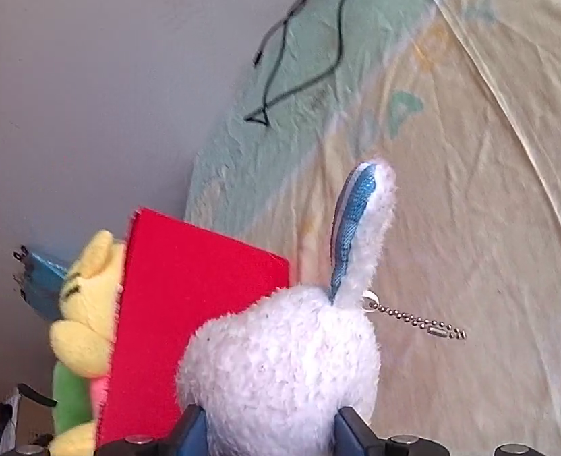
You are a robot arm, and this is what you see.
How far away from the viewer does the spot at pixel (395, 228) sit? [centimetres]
29.5 centimetres
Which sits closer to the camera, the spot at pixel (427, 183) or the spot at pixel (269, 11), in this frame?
The spot at pixel (427, 183)
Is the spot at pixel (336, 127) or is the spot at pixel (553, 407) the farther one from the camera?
The spot at pixel (336, 127)
